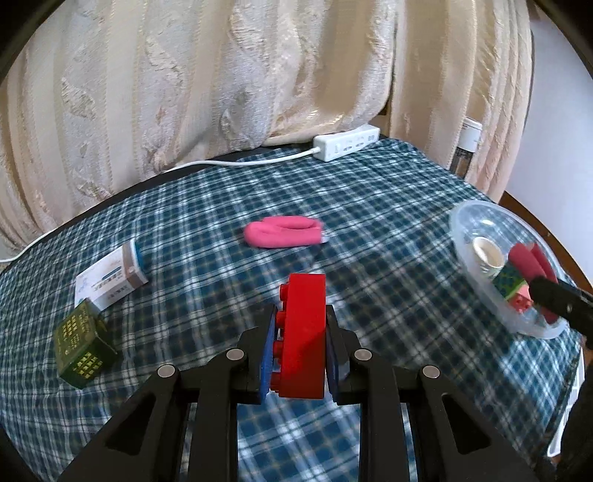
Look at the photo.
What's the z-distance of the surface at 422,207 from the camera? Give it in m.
Estimated at 0.290 meters.

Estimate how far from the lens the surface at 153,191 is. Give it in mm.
Approximately 341 millimeters.

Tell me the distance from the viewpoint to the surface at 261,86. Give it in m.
That's 0.287 meters.

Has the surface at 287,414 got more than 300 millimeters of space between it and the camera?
no

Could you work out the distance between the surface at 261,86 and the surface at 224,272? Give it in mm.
I'd say 289 millimeters.

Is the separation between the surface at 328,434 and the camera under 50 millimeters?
no

